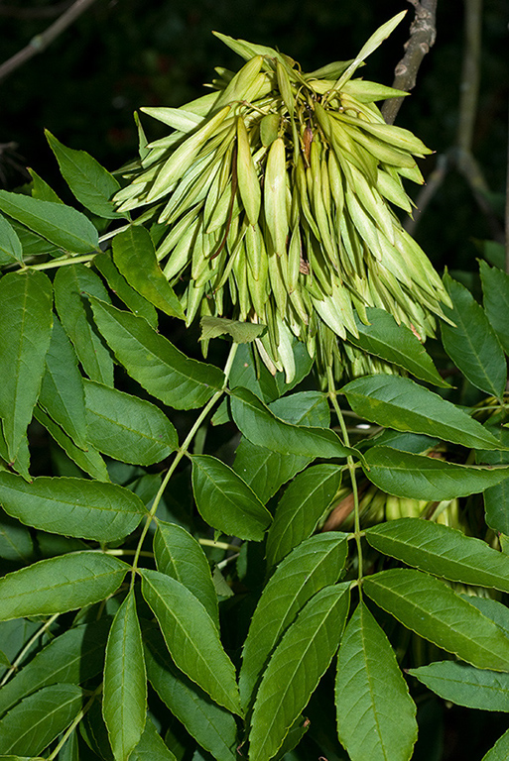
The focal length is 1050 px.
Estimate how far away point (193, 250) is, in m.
0.457
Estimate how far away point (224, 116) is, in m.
0.434
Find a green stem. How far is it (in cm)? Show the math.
Location: (181, 455)
Edge pixels: (131, 588), (236, 344)
Size in pixels = sqrt((236 - 131)^2 + (588 - 344)^2) = 266 px
Actual size ≈ 12.1 cm
Depth = focal length * actual size / size in pixels = 1050 * 12.1 / 266 = 47.8 cm
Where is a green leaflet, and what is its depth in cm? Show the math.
Location: (289, 600)
Edge pixels: (241, 698), (332, 531)
Size in pixels = sqrt((332 - 241)^2 + (698 - 531)^2) = 190 px
Actual size ≈ 7.9 cm
Depth = focal length * actual size / size in pixels = 1050 * 7.9 / 190 = 43.7 cm
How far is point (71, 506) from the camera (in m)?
0.448
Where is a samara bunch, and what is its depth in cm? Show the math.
Location: (288, 207)
Edge pixels: (219, 35), (377, 368)
Size in pixels = sqrt((377 - 219)^2 + (368 - 35)^2) = 369 px
Actual size ≈ 15.6 cm
Depth = focal length * actual size / size in pixels = 1050 * 15.6 / 369 = 44.4 cm
